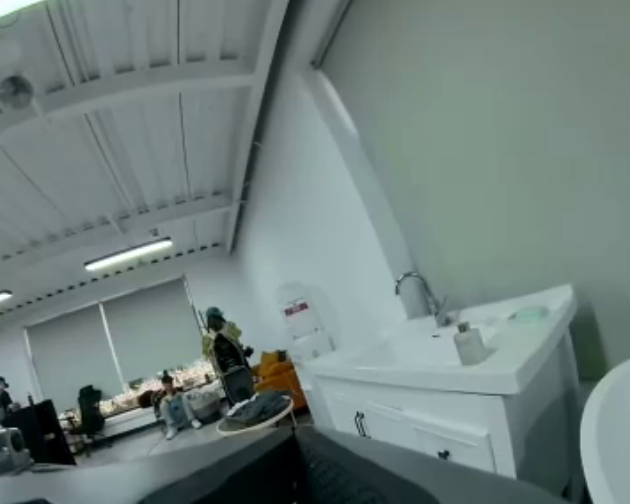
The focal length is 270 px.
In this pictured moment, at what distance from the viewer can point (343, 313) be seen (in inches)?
74.85

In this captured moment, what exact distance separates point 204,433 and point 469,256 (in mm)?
3477

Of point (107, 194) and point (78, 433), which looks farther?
point (78, 433)

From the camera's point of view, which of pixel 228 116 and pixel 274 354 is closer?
pixel 228 116

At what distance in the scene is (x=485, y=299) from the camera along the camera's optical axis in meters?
1.070

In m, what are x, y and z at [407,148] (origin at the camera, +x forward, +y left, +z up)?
(1.312, -0.461, 0.527)

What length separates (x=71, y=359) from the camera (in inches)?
131.38

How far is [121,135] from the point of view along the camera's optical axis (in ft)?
6.361

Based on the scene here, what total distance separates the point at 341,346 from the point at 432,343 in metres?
1.104

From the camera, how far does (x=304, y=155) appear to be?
1.893 metres

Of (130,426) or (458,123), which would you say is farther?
(130,426)

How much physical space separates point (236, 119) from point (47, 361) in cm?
502.0

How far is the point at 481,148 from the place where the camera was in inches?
38.50

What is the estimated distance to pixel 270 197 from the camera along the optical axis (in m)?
2.686

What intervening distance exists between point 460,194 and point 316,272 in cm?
125.8

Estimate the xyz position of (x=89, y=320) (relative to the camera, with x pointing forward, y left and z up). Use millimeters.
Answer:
(3681, 3934, -1068)

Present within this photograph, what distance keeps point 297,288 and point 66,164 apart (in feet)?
7.798

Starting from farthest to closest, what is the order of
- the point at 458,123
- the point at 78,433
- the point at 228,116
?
the point at 78,433 > the point at 228,116 > the point at 458,123

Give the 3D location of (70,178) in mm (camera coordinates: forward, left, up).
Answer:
(1978, 2277, 792)

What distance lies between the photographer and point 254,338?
444.4 cm

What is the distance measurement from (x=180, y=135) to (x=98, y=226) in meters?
1.688

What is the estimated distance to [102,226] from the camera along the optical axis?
2.809 meters

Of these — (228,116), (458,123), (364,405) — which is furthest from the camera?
(228,116)
